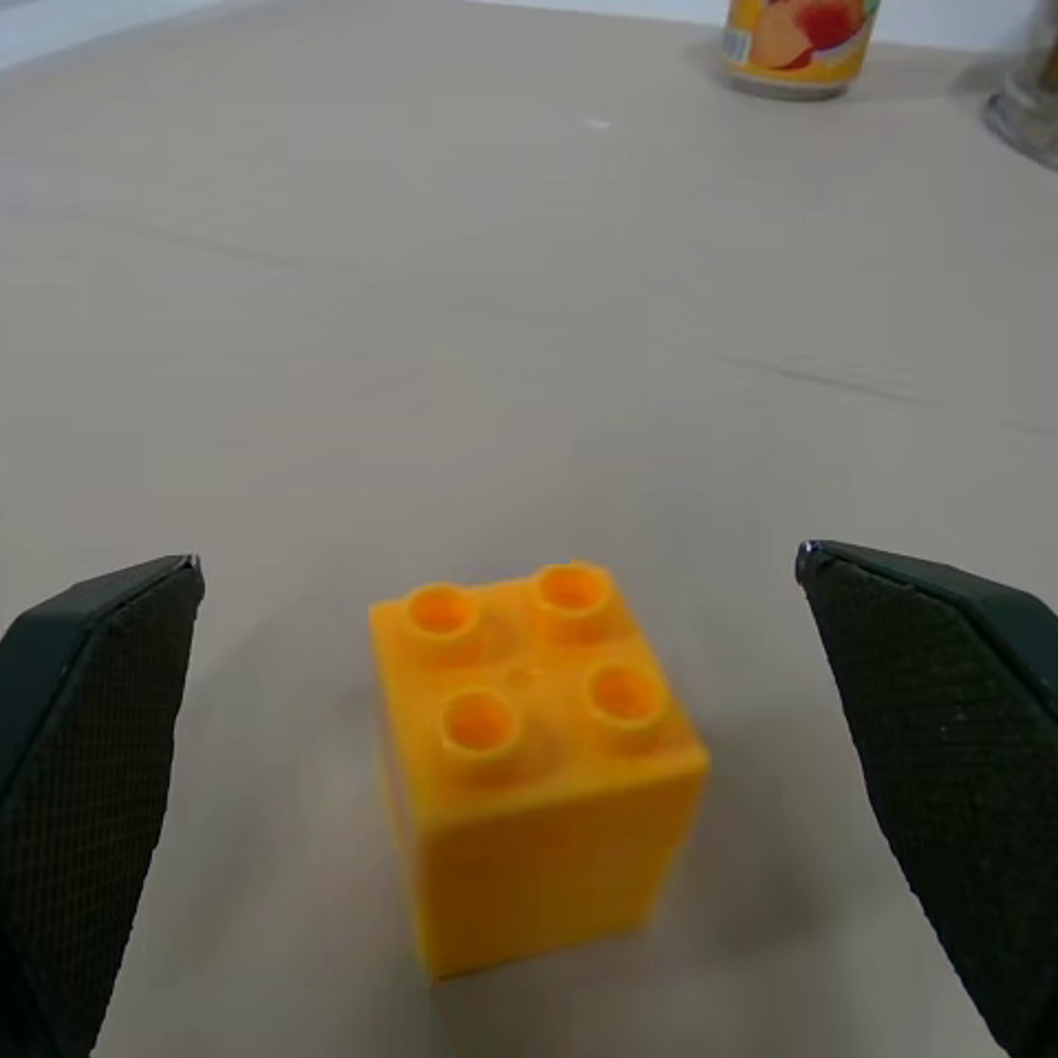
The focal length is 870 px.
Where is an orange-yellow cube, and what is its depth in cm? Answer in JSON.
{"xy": [532, 761], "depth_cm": 9.1}
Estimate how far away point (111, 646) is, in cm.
7.3
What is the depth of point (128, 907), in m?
0.077
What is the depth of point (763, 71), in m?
0.370
